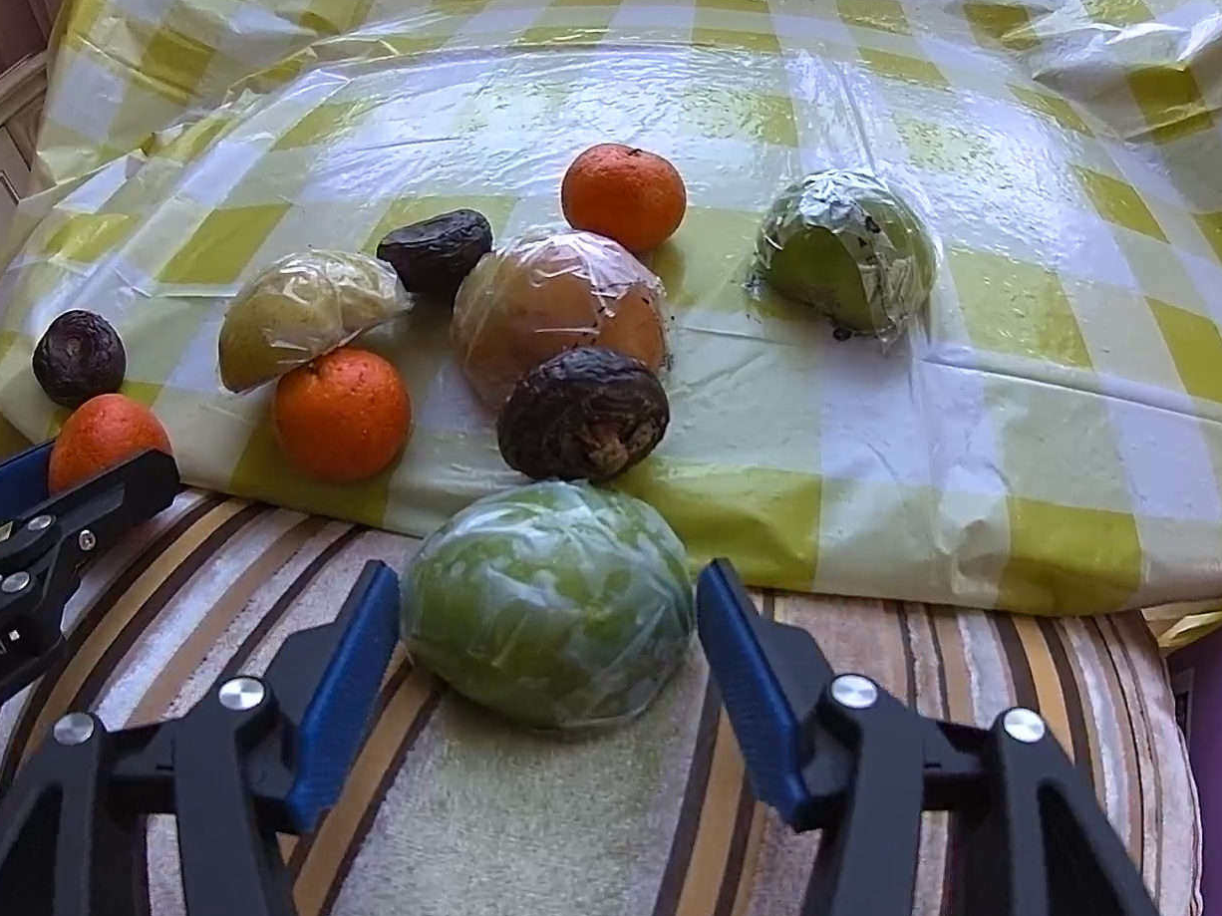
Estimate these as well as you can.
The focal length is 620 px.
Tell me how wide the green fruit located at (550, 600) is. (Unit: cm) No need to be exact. About 5 cm, judging by the image.
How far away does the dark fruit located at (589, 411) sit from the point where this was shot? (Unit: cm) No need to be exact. The dark fruit located at (589, 411) sits about 13 cm away.
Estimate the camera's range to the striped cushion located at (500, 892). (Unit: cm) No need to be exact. 8 cm.
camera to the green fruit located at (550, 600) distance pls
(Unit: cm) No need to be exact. That's 10 cm.
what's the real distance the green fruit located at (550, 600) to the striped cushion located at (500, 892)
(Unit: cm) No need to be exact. I'd say 6 cm.
